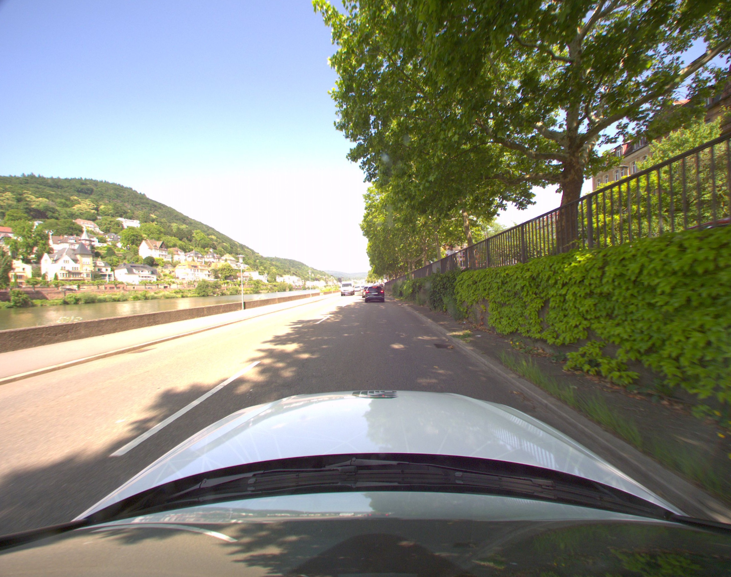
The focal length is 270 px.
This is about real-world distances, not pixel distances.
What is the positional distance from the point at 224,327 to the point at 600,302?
12668 millimetres

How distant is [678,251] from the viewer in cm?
281

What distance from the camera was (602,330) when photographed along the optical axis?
372 centimetres

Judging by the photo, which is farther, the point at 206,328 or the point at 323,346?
the point at 206,328

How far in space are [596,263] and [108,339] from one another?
13043mm

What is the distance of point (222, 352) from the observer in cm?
664

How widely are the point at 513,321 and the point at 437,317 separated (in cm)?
497

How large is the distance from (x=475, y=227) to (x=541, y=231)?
31443 millimetres

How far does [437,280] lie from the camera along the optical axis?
1201cm

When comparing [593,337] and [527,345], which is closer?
[593,337]

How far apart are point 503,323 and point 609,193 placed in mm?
3536

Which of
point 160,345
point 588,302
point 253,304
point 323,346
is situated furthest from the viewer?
point 253,304

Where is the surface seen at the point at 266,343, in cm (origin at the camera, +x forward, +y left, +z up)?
(746, 283, -154)

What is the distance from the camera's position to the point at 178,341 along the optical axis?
879 centimetres

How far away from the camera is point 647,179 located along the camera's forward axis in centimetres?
346

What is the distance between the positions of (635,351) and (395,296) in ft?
88.8

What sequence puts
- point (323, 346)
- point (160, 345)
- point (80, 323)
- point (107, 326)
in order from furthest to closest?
point (107, 326), point (80, 323), point (160, 345), point (323, 346)

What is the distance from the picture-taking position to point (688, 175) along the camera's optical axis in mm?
3029

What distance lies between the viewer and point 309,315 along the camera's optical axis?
14.7 meters

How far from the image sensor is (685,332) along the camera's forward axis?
8.89ft

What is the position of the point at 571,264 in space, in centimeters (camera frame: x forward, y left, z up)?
(441, -324, 36)

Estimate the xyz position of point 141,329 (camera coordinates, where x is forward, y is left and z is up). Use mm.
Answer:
(11250, 9412, -1725)

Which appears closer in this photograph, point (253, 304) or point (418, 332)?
point (418, 332)
